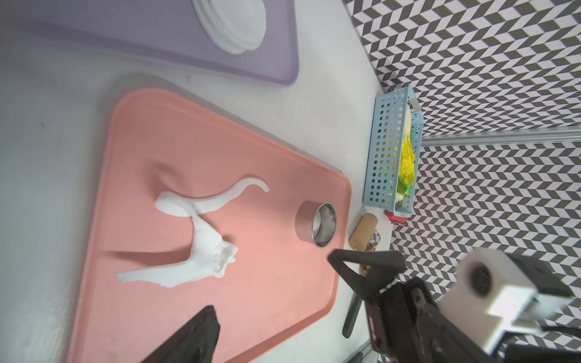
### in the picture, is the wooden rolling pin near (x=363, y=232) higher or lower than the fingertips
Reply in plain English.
The wooden rolling pin near (x=363, y=232) is higher in the picture.

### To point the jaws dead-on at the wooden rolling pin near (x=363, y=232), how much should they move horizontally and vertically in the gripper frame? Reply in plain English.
The in-plane displacement from the gripper axis to the wooden rolling pin near (x=363, y=232) amounts to 0.156 metres to the right and 0.231 metres down.

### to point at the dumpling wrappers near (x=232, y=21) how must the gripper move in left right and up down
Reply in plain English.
To face the dumpling wrappers near (x=232, y=21) head-on, the hand should translate 0.070 metres to the left and 0.137 metres up.

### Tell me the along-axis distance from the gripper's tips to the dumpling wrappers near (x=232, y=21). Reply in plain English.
Along the gripper's pointing direction, the dumpling wrappers near (x=232, y=21) lie ahead of the fingertips by 0.191 metres.

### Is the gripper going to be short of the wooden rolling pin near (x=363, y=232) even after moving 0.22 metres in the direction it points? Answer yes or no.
yes

